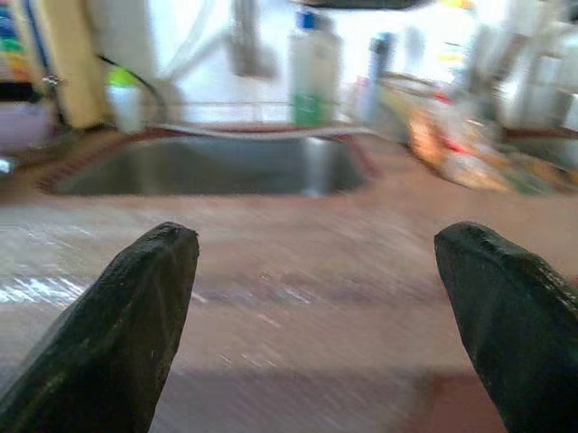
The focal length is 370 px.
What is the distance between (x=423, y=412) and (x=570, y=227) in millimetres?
205

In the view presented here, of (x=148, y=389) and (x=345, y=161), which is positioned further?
(x=345, y=161)

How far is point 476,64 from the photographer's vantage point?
66.0cm

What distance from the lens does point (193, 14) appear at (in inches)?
27.04

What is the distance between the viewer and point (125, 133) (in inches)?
26.84

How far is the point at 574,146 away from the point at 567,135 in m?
0.024

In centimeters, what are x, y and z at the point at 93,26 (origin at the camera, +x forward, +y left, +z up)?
(69.2, 37.5, 35.6)

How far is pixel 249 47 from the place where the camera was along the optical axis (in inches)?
27.72

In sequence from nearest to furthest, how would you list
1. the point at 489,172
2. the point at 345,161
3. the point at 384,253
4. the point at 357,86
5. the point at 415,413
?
the point at 384,253 < the point at 415,413 < the point at 489,172 < the point at 345,161 < the point at 357,86

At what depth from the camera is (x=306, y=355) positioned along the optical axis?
263 mm

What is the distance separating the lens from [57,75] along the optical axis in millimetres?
579

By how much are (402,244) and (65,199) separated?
1.124 feet

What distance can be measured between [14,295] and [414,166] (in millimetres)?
442

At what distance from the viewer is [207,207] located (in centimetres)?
35.6

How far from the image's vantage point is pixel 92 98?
0.660m

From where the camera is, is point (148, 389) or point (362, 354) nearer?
point (148, 389)

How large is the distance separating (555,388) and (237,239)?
0.249 m

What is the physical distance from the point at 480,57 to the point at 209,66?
50.9 cm

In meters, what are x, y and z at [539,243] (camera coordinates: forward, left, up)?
(0.291, -0.201, -0.025)

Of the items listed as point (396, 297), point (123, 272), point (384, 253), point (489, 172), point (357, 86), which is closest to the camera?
point (123, 272)

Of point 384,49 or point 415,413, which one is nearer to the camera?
point 415,413

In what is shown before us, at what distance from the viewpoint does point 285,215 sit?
33.8cm

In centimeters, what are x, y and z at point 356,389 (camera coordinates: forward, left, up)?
(28.5, -5.3, -13.9)
